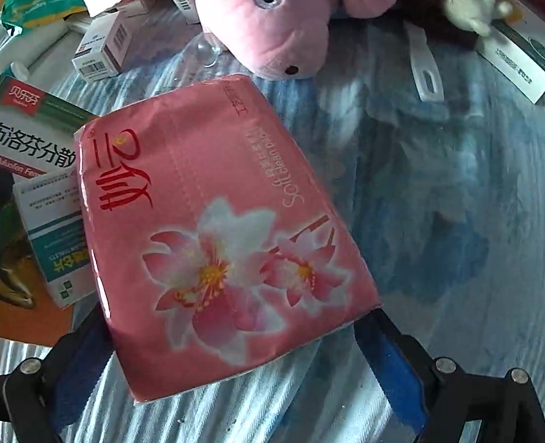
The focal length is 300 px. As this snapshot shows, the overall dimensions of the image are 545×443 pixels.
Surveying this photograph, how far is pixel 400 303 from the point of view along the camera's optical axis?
13.7 centimetres

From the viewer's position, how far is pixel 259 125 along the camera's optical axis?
0.13 meters

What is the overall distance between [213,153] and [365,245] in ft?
0.28

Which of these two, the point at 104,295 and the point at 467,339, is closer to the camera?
the point at 104,295

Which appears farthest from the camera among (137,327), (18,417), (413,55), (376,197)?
(413,55)

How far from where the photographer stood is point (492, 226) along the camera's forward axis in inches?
5.75

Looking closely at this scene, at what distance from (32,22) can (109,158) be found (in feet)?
0.84

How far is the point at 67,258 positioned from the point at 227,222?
0.09 m

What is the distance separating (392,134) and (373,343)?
0.402ft

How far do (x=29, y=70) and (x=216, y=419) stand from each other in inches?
14.70

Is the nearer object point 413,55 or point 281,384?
point 281,384

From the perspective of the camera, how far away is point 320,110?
0.17 metres

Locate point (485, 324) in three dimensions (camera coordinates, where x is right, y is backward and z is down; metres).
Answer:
(0.120, -0.130, 0.056)

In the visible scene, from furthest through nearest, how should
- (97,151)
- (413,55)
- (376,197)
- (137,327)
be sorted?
(413,55) > (376,197) > (97,151) > (137,327)

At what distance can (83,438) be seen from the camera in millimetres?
117

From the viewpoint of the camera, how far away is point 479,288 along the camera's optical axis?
13.6cm

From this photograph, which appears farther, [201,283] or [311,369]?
[311,369]

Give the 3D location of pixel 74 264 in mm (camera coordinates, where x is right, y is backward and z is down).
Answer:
(-96, -123, 22)

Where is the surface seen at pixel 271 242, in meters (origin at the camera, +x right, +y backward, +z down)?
(0.000, -0.108, 0.008)

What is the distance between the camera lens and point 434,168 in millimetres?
158

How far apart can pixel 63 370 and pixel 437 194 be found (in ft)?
0.61

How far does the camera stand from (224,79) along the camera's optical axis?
0.14 meters

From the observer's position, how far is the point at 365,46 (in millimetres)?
192
